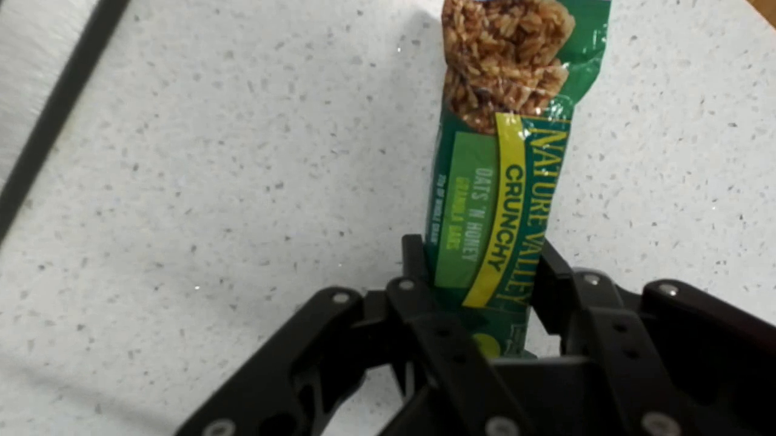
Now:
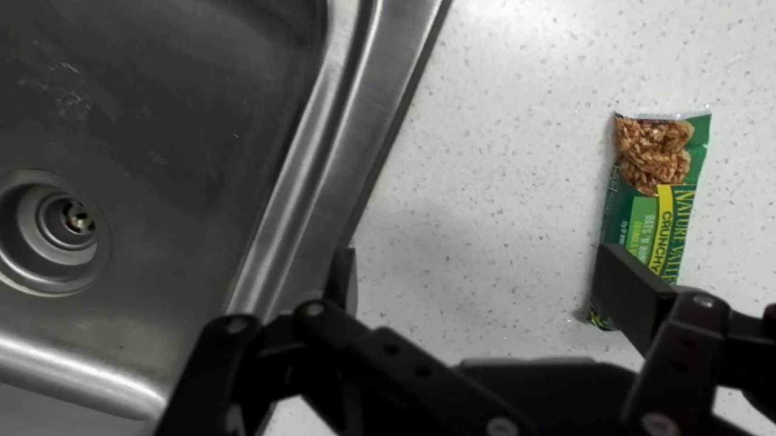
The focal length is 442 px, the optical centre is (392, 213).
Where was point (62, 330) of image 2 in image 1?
out of view
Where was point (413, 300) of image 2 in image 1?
[138, 309]
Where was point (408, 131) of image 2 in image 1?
[130, 33]
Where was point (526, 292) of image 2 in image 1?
hidden
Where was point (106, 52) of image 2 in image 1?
out of view
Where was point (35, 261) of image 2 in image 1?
out of view
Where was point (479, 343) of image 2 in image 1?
hidden
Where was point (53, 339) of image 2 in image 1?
out of view
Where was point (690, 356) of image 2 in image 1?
on the gripper
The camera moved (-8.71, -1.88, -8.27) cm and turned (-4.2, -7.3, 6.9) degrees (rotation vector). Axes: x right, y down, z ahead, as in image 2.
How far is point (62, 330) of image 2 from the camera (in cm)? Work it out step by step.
In image 1: out of view, so can't triangulate
Depth ≈ 40.9 cm
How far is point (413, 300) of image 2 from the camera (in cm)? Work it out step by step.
In image 1: (138, 309)
Lens distortion: small
Corrected for the turn = (138, 309) rotated by (4.2, 7.3, -6.9) degrees = (221, 295)
Disparity in x = 221 - 413 = -192 px
Pixels from centre = 221 - 392 = -171 px
Depth = (focal length × move right - pixels from centre × move ahead) / disparity = (442 × (-8.71) - (-171) × (-8.27)) / (-192) = (-3849.82 - 1414.17) / (-192) = -5263.99 / (-192) = 27.4 cm
